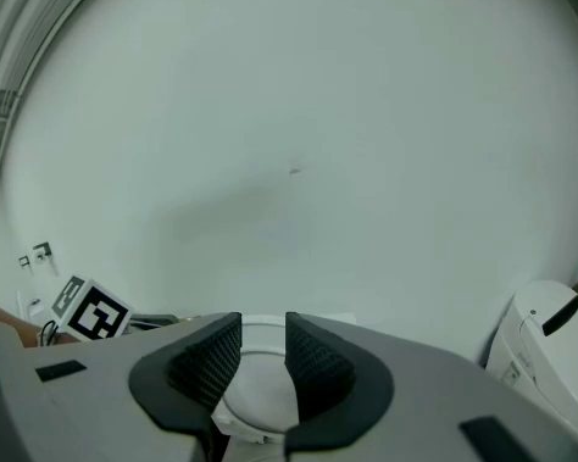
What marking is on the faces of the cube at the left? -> Black and white square marker patterns
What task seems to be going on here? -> Unclear; perhaps approaching the white object
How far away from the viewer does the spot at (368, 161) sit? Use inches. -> 16 inches.
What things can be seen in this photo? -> A gripper with two dark jaws, a white rounded object between them, a cube with printed markers, part of an arm, another white device on the right, and a pale wall.
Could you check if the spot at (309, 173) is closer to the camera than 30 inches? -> Yes.
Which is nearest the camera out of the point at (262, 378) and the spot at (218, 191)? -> The point at (262, 378).
